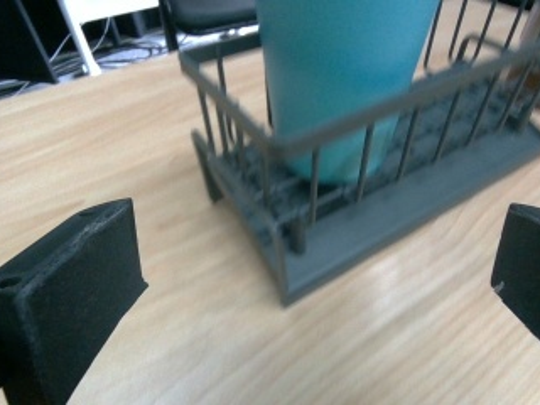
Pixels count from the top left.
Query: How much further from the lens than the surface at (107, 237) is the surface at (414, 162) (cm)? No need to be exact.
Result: approx. 15 centimetres
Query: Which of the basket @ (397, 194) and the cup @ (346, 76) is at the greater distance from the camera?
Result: the basket
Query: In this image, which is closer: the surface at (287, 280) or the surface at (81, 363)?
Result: the surface at (81, 363)
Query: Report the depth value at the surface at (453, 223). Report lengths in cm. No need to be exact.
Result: approx. 22 centimetres
